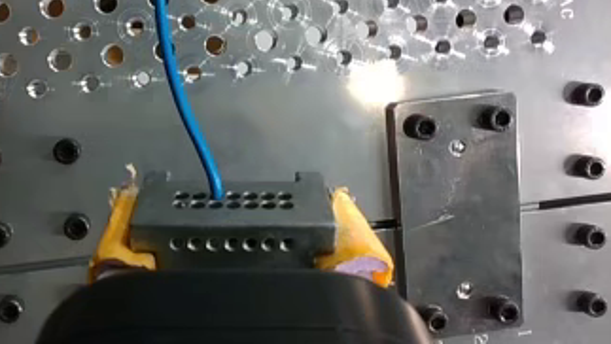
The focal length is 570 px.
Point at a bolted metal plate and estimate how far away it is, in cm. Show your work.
Pixel: (458, 206)
Endpoints: (397, 217), (520, 211)
Apparent size = √((520 − 397)² + (217 − 211)²) = 123 px
Physical size ≈ 5.1 cm
Distance = focal length × physical size ÷ apparent size = 570 × 5.1 ÷ 123 = 23.6 cm
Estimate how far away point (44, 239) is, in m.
0.227
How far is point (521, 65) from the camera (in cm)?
23.3
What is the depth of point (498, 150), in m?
0.231
